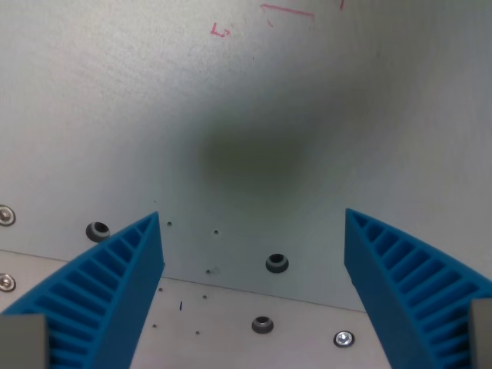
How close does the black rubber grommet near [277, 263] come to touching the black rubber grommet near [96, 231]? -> Approximately 0.123 meters.
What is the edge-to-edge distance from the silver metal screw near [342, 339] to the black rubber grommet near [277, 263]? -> Approximately 0.074 meters.
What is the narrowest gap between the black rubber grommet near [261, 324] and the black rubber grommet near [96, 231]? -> Approximately 0.136 meters.
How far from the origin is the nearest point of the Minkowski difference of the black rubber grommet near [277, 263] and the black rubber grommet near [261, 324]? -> Approximately 0.042 meters.
